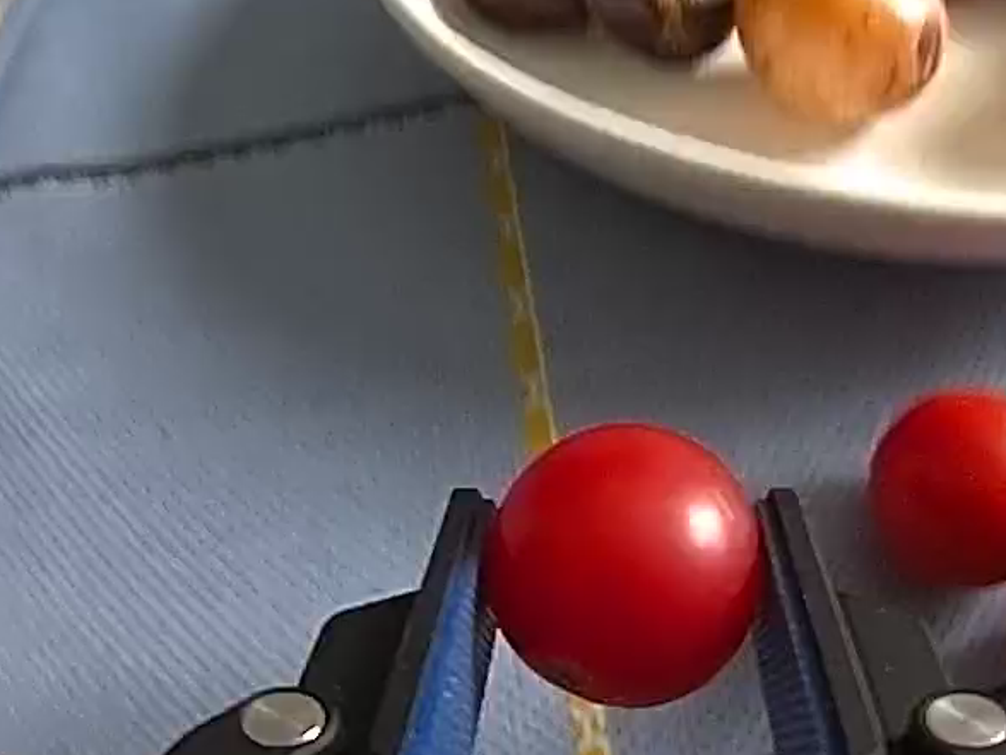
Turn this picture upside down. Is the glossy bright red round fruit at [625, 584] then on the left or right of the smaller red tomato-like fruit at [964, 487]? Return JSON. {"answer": "right"}
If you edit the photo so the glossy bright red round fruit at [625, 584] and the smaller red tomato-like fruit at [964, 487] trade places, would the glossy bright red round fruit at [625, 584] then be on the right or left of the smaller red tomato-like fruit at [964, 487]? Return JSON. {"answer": "right"}
